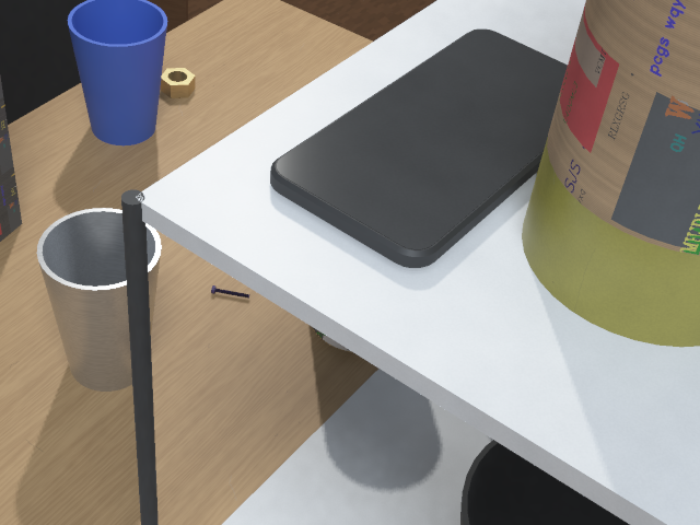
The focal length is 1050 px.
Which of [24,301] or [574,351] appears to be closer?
[574,351]

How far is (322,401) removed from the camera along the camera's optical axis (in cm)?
66.8

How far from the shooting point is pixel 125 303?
1.962 ft

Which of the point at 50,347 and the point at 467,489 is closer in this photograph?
the point at 467,489

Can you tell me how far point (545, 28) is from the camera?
483 millimetres

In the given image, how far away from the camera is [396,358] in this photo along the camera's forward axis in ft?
1.068

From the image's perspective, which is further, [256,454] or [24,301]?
[24,301]

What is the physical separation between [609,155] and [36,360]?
1.518 feet

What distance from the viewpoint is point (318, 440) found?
0.635 metres

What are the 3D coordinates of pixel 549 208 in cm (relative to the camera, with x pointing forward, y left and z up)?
(34.3, -6.5, 1.8)

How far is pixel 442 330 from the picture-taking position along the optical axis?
336 millimetres

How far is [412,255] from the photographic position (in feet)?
1.150

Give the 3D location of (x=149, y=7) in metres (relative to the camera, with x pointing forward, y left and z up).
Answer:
(0.812, 0.155, 0.197)

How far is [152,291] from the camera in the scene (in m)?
0.617

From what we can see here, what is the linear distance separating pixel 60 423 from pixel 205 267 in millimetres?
162

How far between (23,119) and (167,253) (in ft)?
0.646

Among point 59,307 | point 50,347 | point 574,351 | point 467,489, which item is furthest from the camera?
point 50,347

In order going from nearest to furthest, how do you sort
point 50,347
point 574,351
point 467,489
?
point 574,351 → point 467,489 → point 50,347

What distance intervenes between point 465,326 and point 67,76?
3.050 feet

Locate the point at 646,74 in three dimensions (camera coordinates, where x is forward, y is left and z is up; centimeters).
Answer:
(28.8, -8.1, 5.1)

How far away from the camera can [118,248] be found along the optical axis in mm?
645

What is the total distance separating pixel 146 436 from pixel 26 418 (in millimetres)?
211

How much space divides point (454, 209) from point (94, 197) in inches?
18.87
